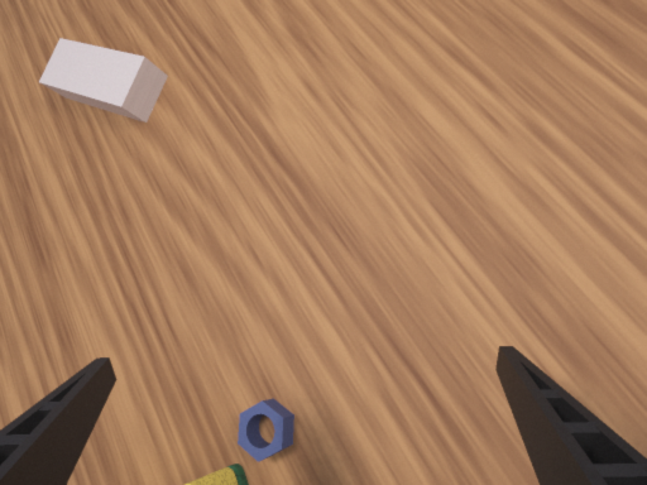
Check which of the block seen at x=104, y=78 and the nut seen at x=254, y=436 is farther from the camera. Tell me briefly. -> Farther: the block
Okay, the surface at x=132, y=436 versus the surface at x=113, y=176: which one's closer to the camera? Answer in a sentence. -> The surface at x=132, y=436 is in front.
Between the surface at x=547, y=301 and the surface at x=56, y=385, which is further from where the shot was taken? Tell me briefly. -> The surface at x=56, y=385.
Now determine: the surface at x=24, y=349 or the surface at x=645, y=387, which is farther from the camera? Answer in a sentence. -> The surface at x=24, y=349 is further.
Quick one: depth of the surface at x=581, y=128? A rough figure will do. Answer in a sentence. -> I'd say 16 centimeters.
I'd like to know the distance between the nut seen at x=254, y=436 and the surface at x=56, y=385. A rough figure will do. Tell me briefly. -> approx 12 centimeters
